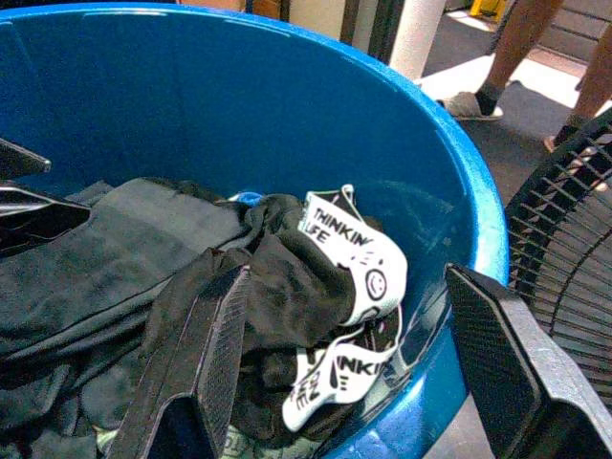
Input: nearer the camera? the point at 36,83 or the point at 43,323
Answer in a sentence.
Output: For the point at 36,83 versus the point at 43,323, closer to the camera is the point at 43,323.
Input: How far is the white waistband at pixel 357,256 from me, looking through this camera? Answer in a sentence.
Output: The distance between the lens and the white waistband at pixel 357,256 is 207 millimetres.
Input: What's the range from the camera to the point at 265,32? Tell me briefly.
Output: The point at 265,32 is at a depth of 268 millimetres.
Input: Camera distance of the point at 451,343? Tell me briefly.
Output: The depth of the point at 451,343 is 116 millimetres.
